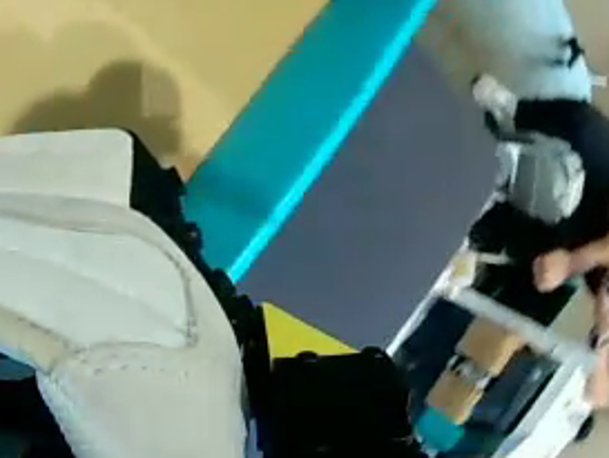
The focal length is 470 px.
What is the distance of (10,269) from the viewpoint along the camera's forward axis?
0.074m

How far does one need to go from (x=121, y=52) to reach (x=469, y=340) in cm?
123.4

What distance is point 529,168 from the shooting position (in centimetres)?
158.4

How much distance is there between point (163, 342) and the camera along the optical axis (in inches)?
3.11

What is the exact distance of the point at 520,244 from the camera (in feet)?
4.555

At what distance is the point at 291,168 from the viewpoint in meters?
0.267

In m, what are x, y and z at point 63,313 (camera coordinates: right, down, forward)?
(-0.040, 0.016, 0.073)

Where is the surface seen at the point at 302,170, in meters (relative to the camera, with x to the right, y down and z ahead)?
(-0.001, -0.032, 0.259)

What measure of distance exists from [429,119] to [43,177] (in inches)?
16.97

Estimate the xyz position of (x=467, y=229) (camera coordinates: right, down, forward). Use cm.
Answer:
(19.9, 0.6, 55.3)

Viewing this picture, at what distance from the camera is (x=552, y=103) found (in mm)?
1316

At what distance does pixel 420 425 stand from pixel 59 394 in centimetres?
140.8

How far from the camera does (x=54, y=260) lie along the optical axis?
0.256ft

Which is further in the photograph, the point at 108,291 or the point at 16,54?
the point at 16,54

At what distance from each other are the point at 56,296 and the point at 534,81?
6.509 ft

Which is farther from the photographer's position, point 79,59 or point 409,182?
point 409,182

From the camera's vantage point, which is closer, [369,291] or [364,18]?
[364,18]

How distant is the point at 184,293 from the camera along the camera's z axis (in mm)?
88

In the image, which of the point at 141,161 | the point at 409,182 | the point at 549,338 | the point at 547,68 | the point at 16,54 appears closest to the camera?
the point at 141,161

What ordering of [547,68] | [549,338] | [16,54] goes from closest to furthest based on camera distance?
[16,54]
[549,338]
[547,68]

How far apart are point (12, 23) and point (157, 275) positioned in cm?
29.1

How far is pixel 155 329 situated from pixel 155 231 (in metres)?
0.027

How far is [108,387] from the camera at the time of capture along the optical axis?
68mm
